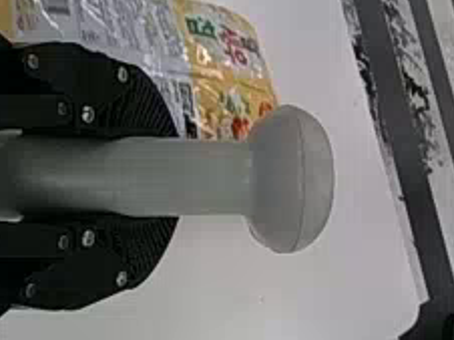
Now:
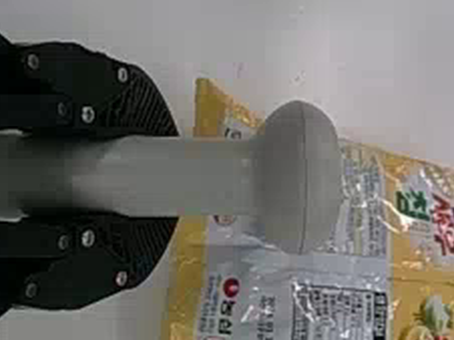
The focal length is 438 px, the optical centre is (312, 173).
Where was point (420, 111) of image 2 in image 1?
out of view
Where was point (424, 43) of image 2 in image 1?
out of view
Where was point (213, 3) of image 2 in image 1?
out of view
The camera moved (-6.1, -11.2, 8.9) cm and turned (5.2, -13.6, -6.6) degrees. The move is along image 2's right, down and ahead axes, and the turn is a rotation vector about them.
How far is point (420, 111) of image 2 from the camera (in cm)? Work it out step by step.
Same point in image 1: out of view, so can't triangulate
Depth by eye ~ 43.5 cm
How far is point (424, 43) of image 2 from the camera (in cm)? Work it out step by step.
Same point in image 1: out of view, so can't triangulate
Depth by eye ~ 47.1 cm
